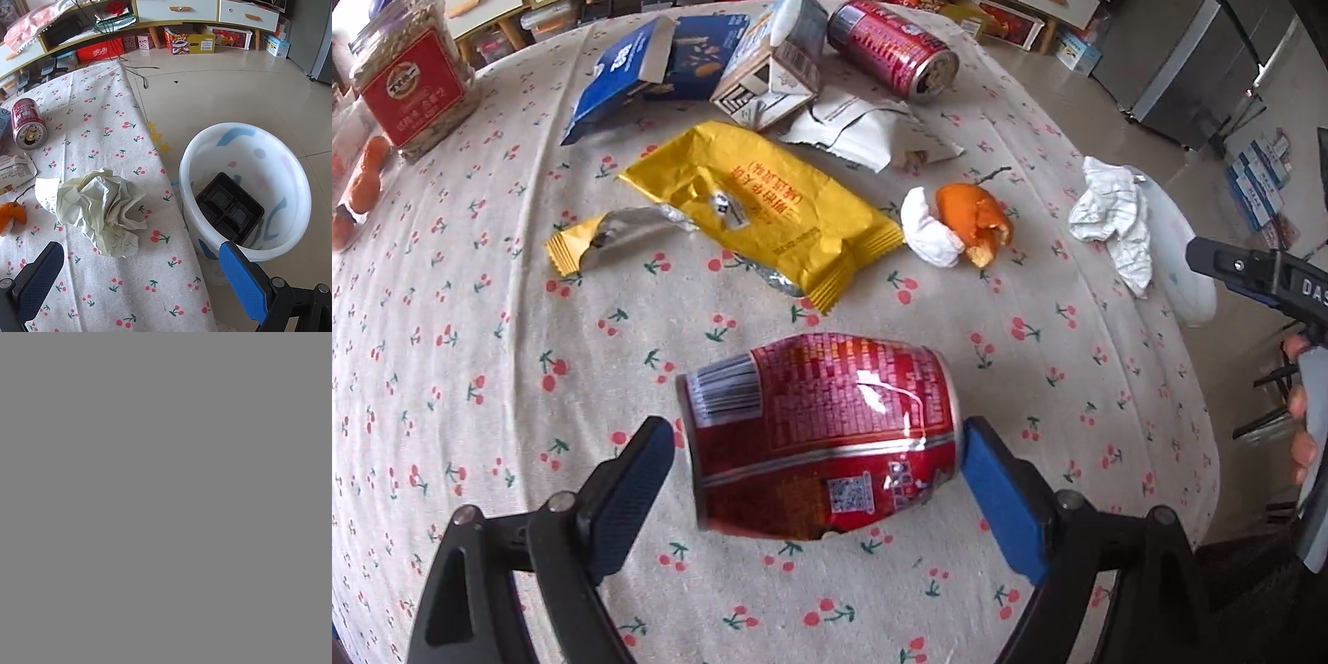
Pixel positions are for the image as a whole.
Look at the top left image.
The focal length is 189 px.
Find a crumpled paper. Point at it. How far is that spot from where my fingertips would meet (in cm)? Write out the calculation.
Where the fingertips would meet: at (143, 241), depth ≈ 12.9 cm
Crumpled paper: at (104, 210), depth ≈ 15.5 cm
Ahead = object depth - fingertip depth = 15.5 - 12.9 = 2.6 cm
Right of the fingertips ≈ -3.2 cm
Down from the fingertips ≈ -1.9 cm
Distance = √(ahead² + right² + down²) = √(2.6² + (-3.2)² + (-1.9)²) = 4.5 cm
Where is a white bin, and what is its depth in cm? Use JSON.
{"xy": [293, 170], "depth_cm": 20.6}
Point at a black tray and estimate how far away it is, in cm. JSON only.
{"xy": [229, 210], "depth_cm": 32.3}
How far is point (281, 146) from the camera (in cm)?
21.5
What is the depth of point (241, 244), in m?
0.280
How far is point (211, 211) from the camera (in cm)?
32.7
